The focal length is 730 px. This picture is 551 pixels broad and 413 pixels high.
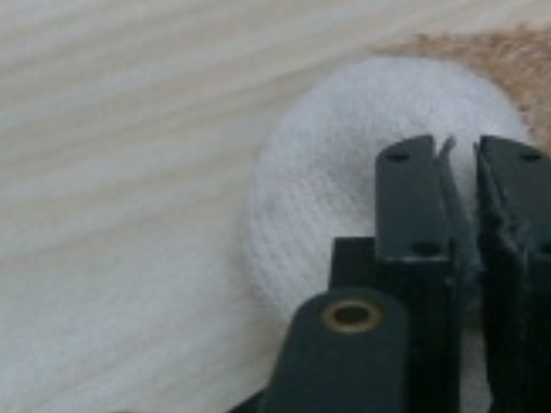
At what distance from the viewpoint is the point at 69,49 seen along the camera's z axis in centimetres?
17.2

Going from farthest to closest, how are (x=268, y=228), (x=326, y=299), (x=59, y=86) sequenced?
(x=59, y=86) > (x=268, y=228) > (x=326, y=299)

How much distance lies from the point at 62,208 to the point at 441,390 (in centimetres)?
10.1

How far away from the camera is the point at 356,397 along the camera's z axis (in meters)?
0.063

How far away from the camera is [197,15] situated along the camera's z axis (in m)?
0.176

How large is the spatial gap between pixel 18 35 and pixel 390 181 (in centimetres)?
10.9

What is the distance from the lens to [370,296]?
3.02 inches

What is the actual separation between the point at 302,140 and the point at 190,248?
3.4 cm

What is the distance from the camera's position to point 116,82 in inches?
6.66

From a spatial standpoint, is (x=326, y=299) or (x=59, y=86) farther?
(x=59, y=86)

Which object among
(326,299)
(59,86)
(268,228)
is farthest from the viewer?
(59,86)

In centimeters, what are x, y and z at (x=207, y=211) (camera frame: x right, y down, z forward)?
(-1.3, 0.1, 15.9)

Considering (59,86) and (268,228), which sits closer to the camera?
(268,228)

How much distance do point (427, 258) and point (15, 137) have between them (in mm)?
112

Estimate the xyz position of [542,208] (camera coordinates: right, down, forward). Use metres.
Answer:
(0.033, 0.000, 0.087)

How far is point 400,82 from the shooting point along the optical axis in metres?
0.143

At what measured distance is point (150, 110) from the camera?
16.7 centimetres

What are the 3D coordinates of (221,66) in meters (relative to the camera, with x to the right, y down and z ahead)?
(-0.012, -0.033, 0.172)

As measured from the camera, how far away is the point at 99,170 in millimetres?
161

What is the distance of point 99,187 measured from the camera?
160mm

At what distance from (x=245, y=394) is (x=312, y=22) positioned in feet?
0.288
